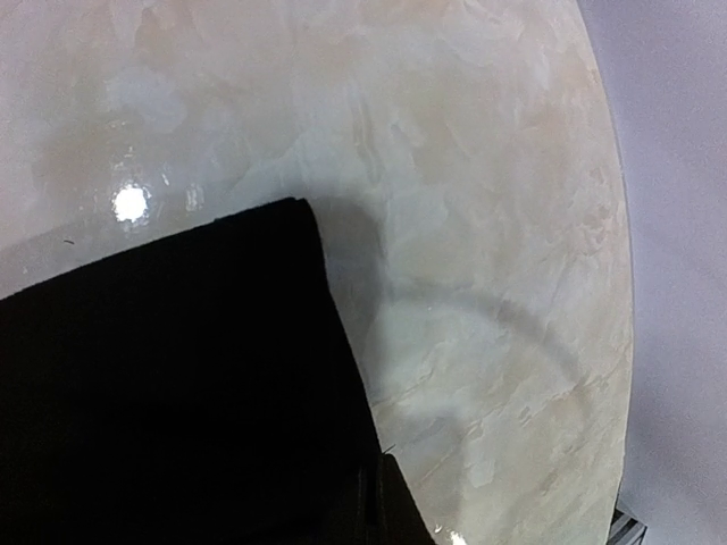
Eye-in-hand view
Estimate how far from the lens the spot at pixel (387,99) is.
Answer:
116 millimetres.
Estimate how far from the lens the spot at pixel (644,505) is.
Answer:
247 millimetres.
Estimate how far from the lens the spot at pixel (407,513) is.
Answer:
65 millimetres.
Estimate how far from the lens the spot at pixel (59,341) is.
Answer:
86 millimetres.
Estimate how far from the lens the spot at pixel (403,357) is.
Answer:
127 millimetres.
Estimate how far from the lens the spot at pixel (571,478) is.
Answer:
177 millimetres.
